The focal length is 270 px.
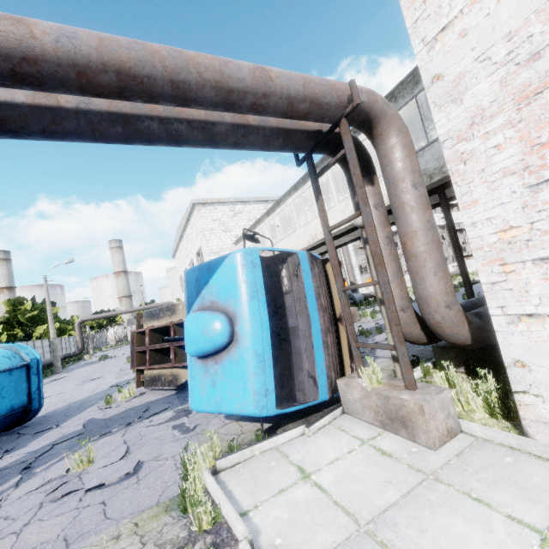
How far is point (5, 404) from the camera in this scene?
8.10 m

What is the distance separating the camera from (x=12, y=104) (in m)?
3.04

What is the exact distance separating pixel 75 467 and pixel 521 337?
23.7 ft

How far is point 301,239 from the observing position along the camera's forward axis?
46.0ft

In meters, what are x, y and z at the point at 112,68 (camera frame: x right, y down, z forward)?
(-1.64, -2.09, 2.78)

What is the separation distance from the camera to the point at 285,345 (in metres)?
6.15

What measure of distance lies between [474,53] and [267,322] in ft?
14.2

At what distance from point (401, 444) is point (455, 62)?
4849 mm

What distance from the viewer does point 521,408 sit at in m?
3.21

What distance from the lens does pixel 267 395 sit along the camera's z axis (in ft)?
14.3

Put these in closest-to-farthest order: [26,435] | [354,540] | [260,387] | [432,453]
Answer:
[354,540]
[432,453]
[260,387]
[26,435]

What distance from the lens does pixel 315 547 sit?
2.50 m

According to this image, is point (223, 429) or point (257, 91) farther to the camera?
point (223, 429)

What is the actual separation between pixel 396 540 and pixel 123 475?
158 inches

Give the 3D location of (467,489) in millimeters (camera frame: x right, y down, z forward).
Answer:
(1942, 2157, 2756)

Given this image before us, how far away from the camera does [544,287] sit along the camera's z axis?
286 cm

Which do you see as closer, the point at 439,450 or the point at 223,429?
the point at 439,450

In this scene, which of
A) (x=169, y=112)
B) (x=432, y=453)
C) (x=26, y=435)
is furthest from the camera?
(x=26, y=435)

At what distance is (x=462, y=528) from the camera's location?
2367 millimetres

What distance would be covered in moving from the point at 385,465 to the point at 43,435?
9.10m

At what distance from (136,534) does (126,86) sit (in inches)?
196

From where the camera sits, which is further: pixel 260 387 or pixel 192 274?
pixel 192 274

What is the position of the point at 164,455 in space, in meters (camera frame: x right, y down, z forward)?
(-1.95, 3.22, 4.87)
